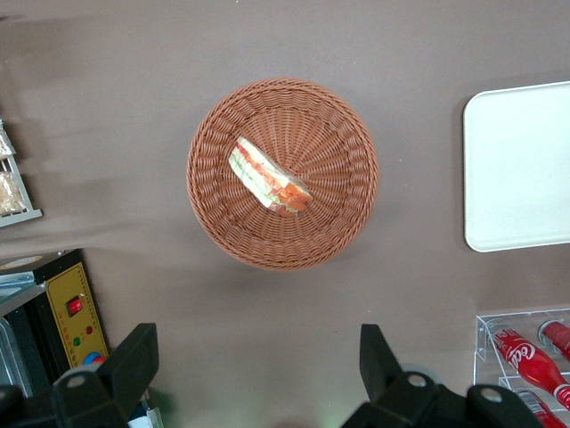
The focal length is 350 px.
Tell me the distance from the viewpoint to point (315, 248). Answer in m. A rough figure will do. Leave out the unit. 0.56
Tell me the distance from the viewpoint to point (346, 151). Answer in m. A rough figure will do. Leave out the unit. 0.55
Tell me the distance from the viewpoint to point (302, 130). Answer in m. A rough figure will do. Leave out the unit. 0.55
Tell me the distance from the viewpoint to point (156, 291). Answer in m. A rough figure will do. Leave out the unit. 0.63
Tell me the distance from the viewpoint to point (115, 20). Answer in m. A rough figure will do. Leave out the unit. 0.53
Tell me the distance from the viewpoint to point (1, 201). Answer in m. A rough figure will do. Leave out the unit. 0.56
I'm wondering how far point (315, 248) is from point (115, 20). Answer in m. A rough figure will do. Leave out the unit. 0.47
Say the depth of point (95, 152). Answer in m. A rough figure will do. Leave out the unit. 0.57
